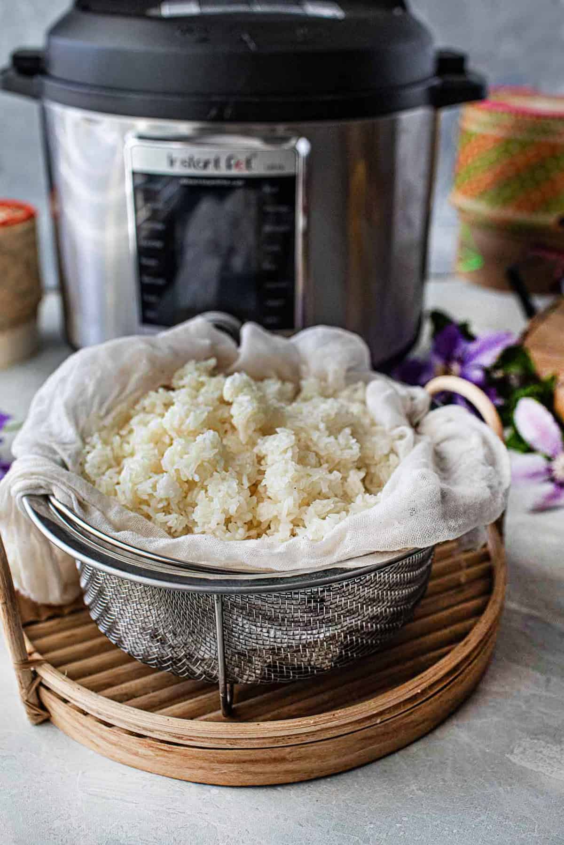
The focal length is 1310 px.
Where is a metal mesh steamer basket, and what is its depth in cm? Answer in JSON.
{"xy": [241, 603], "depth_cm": 65.6}
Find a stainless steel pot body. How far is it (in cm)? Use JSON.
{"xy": [331, 219], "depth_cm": 94.1}
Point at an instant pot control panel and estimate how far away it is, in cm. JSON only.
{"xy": [215, 230], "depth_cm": 92.9}
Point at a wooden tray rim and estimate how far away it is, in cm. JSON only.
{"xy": [299, 725], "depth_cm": 66.1}
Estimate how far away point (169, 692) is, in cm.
70.8
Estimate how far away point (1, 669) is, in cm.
75.0
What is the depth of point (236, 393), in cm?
73.6
